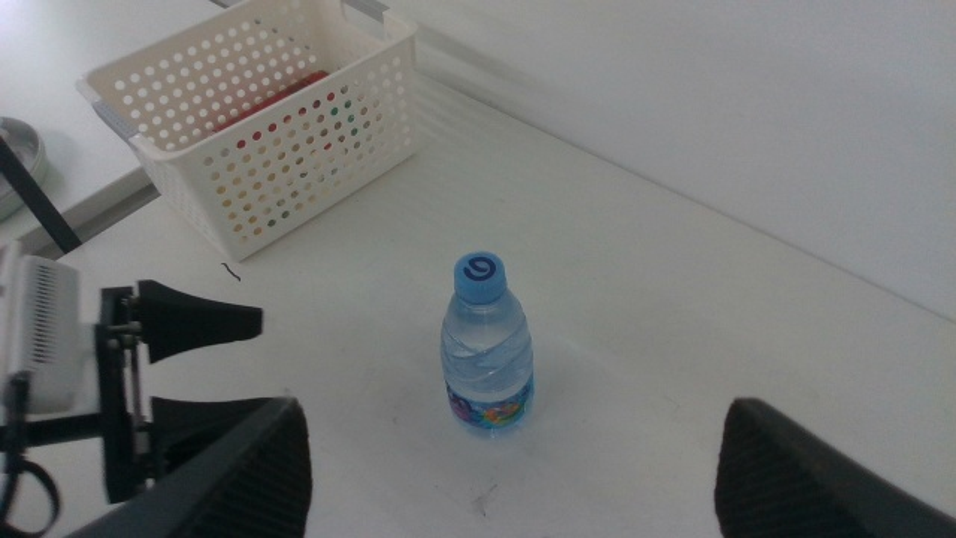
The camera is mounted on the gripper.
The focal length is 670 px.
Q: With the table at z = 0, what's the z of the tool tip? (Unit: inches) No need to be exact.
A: 14
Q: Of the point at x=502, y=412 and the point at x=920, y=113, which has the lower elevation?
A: point at x=502, y=412
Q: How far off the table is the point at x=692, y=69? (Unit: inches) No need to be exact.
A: 5
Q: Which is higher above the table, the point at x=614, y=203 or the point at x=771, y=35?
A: point at x=771, y=35
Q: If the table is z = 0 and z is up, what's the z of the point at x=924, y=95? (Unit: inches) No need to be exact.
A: 7
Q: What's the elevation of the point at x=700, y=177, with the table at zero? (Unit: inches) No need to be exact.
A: 1
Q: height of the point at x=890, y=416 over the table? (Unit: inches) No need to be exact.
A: 0
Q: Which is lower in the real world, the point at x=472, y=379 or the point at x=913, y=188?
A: point at x=472, y=379
